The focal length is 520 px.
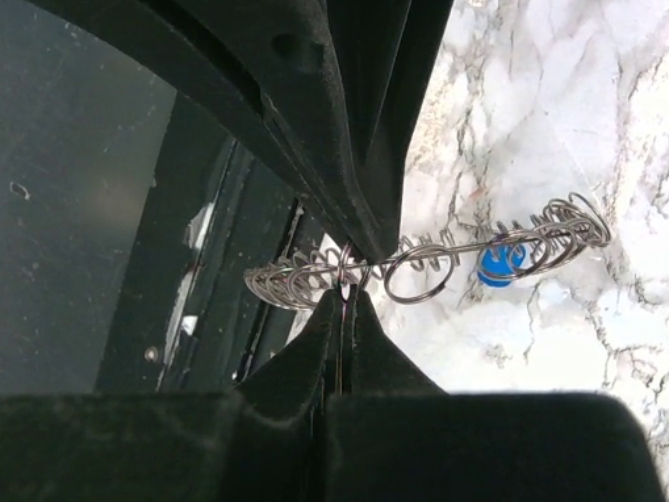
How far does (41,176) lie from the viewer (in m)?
0.465

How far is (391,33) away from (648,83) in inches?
10.16

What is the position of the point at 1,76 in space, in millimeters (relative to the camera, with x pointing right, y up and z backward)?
(-301, 158, -478)

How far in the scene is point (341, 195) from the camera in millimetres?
118

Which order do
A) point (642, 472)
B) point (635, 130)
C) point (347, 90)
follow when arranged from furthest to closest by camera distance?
point (635, 130)
point (347, 90)
point (642, 472)

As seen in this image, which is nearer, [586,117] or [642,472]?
[642,472]

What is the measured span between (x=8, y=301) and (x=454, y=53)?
17.37 inches

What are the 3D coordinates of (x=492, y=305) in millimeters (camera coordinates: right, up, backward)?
(103, -35, -331)

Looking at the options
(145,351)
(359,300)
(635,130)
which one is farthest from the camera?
(145,351)

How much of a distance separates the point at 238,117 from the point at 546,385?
0.289m

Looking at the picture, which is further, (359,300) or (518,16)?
(518,16)

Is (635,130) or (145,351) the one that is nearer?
(635,130)

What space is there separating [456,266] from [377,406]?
0.310m

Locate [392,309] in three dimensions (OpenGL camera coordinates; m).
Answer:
(0.040, -0.040, -0.355)

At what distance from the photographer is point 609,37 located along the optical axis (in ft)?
0.973

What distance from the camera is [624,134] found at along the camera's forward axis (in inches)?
11.67

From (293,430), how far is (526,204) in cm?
30.2

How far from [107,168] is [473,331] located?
0.322 m

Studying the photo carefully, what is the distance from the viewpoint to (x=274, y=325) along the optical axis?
1.287ft

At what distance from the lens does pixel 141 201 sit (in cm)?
42.7

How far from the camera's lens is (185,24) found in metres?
0.080

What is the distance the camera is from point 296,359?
0.317 feet

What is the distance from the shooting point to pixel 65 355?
1.522 feet
